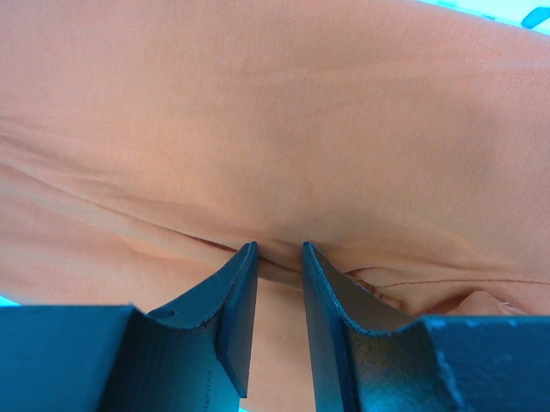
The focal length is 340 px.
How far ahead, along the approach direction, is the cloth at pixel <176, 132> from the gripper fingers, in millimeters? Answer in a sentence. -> For the fingertips to be even with the cloth at pixel <176, 132>, the arm must advance 38 millimeters.
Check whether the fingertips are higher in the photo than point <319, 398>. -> Yes.
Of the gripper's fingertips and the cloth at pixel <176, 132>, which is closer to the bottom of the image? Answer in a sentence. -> The gripper's fingertips are nearer the bottom of the image than the cloth at pixel <176, 132>.
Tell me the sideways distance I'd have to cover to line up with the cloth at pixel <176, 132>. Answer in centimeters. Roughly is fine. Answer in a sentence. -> Relative to the jaws, the side-to-side position of the cloth at pixel <176, 132> is 4 centimeters left.
